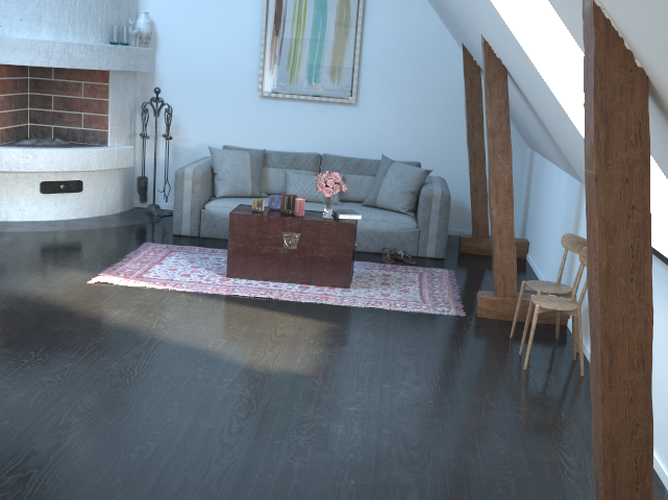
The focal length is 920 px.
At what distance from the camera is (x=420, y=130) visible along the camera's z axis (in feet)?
30.1

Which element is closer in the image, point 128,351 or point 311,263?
point 128,351

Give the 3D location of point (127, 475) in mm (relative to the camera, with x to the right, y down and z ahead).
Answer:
(-802, 878, 3587)

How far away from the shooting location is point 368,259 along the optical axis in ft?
25.8

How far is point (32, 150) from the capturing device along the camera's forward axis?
323 inches

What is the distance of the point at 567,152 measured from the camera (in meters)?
5.81

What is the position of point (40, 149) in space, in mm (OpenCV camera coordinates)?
(-2589, -884, 8229)

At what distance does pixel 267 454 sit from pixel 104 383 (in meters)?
1.10

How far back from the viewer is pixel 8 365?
4.70 metres

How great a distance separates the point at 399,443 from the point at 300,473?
0.57 meters

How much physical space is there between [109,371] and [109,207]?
14.9ft

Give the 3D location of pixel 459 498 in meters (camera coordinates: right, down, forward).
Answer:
(0.49, 0.98, 3.59)

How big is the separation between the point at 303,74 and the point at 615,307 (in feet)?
22.6

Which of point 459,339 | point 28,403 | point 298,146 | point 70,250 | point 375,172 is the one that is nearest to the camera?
point 28,403

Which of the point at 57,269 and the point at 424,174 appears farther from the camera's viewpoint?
the point at 424,174

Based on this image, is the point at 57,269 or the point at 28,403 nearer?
the point at 28,403

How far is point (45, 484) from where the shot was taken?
136 inches

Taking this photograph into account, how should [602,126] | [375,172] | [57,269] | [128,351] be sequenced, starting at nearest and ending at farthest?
[602,126] < [128,351] < [57,269] < [375,172]

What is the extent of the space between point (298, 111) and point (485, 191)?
2107mm

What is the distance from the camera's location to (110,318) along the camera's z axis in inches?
222

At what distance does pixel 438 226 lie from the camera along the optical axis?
8.03 metres

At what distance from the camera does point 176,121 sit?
934 centimetres

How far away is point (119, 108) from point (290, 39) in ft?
5.84
